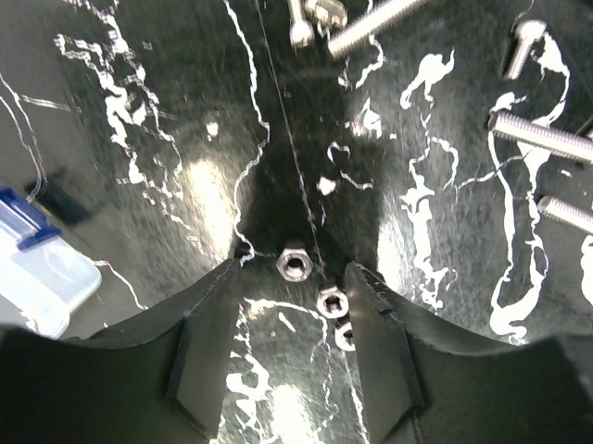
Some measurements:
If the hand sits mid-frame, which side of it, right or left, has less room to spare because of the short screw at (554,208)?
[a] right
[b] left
[a]
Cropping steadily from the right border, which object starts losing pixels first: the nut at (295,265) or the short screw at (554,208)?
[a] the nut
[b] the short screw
[b]
